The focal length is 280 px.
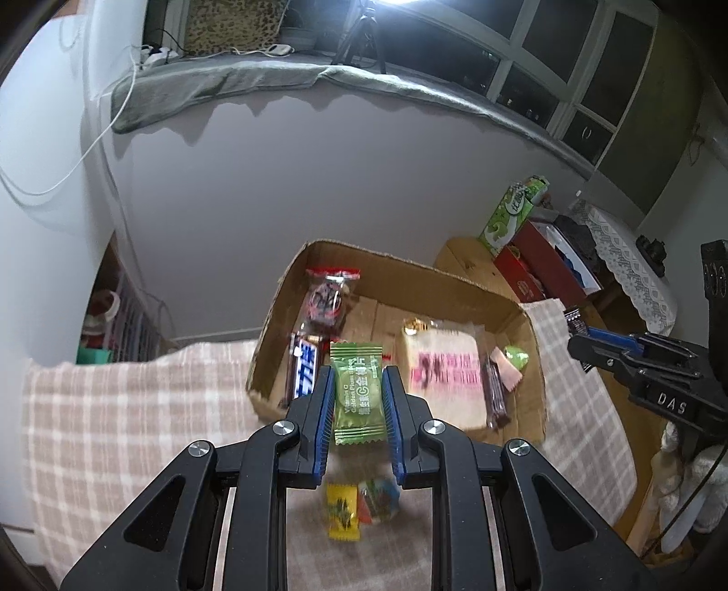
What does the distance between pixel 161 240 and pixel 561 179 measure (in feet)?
4.270

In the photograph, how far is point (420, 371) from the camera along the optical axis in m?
0.238

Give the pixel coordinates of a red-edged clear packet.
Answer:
(326, 298)

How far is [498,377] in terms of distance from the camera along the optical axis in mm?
248

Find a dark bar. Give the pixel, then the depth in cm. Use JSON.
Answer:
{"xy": [495, 390], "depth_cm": 24.1}

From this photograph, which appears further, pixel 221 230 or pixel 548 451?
pixel 221 230

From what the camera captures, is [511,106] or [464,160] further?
[511,106]

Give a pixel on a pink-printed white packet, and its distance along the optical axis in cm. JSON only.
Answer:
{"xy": [448, 379], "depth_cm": 23.5}

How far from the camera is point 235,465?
65 millimetres

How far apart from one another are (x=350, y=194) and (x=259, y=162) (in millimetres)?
233

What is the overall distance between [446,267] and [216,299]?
74.9 centimetres

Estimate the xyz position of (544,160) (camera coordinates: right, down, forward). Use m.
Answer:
(0.617, -0.469, 0.689)

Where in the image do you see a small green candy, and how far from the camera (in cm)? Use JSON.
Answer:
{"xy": [516, 355], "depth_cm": 26.7}

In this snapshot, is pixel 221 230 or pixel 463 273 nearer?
pixel 221 230

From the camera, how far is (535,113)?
4.231 feet

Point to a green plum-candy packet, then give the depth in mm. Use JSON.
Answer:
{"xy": [356, 394], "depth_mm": 119}

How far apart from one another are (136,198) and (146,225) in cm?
7.7

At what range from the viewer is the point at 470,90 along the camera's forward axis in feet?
3.666

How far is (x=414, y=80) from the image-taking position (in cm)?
53.4

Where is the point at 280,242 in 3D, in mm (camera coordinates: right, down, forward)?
(-200, -152, 690)

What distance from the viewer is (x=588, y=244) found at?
2.740ft

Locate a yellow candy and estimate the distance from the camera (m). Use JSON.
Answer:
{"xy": [341, 511], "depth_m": 0.173}

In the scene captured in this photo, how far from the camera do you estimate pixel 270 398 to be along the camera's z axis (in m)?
0.223
